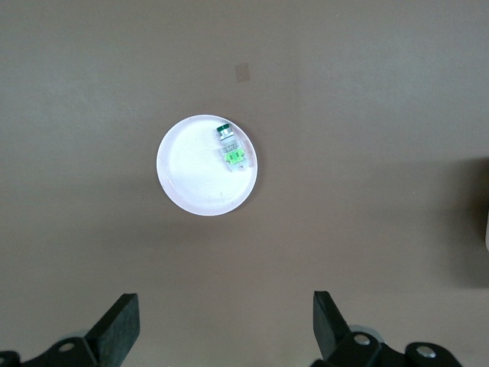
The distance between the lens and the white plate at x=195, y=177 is 56 centimeters.
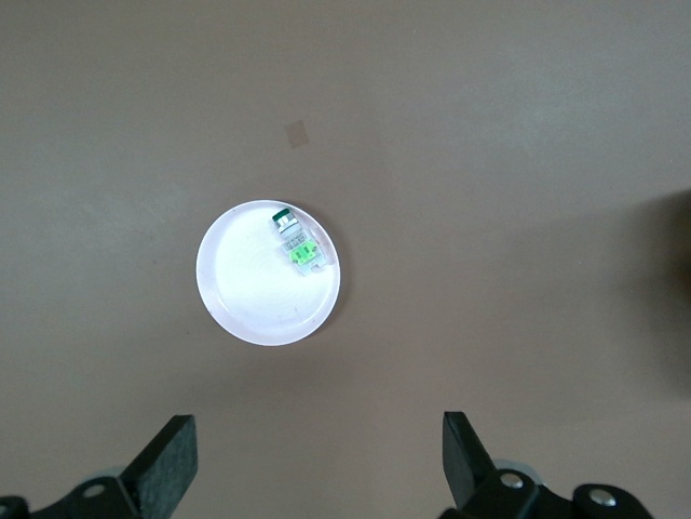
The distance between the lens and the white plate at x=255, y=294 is 55 centimeters.
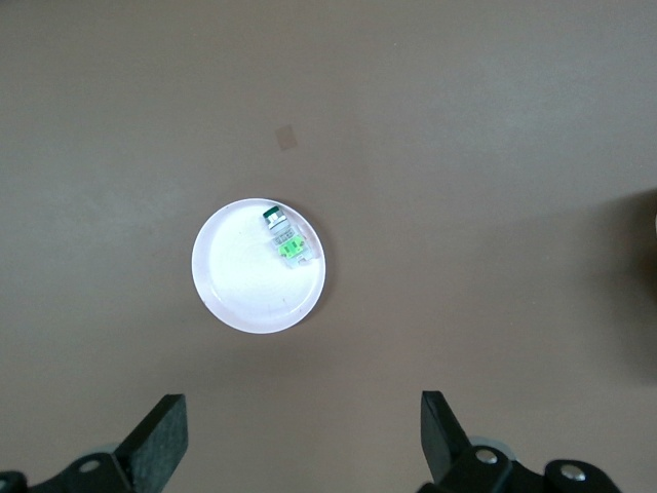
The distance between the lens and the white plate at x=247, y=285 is 56 centimeters.
